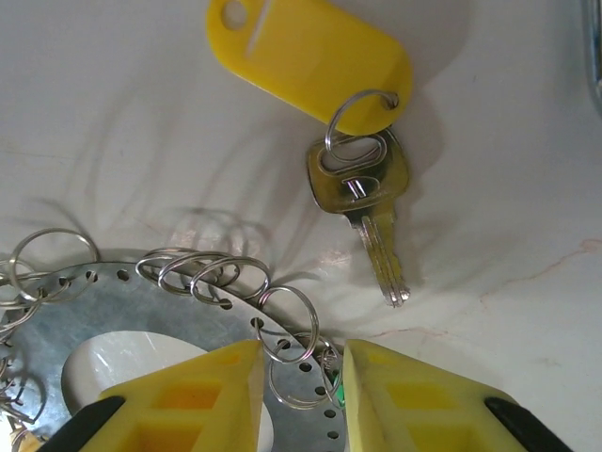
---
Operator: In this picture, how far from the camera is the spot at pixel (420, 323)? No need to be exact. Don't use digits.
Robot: eleven centimetres
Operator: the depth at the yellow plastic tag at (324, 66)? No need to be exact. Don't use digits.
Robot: eight centimetres
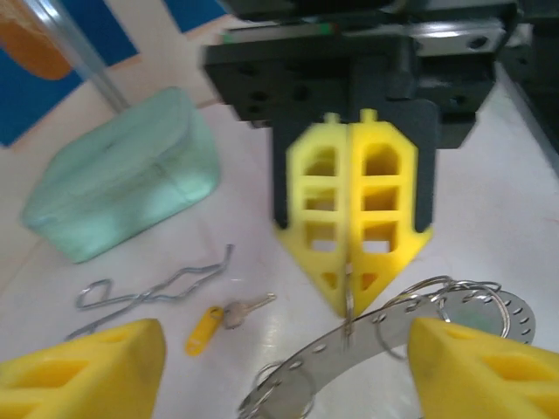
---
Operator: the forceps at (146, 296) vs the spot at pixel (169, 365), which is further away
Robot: the forceps at (146, 296)
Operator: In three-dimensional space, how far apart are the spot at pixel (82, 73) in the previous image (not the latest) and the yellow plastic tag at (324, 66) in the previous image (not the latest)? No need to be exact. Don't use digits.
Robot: six centimetres
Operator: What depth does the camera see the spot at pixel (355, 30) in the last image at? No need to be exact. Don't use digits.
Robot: eleven centimetres
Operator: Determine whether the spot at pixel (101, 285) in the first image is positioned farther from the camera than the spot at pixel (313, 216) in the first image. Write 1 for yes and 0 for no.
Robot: 1
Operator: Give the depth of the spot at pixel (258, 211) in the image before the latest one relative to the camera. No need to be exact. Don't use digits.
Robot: ten centimetres
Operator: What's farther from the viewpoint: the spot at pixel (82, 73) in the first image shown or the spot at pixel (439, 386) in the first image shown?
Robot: the spot at pixel (82, 73) in the first image shown
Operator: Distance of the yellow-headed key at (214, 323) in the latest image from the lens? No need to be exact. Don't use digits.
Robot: thirty-one centimetres
